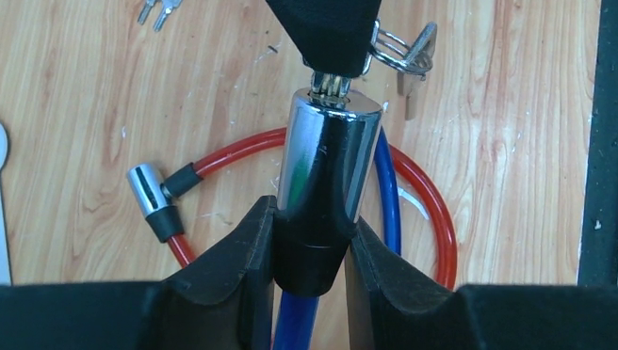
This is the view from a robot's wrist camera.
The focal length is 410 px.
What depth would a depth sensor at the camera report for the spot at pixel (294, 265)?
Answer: It's 116 mm away.
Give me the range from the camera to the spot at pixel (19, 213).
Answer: That's 359 mm.
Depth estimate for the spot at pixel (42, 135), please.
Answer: Close to 363 mm.
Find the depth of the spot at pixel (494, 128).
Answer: It's 276 mm away.
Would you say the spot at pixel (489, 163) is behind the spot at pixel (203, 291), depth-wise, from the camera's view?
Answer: yep
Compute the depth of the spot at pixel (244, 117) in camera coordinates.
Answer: Close to 320 mm.
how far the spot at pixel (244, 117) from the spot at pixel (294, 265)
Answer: Close to 222 mm.
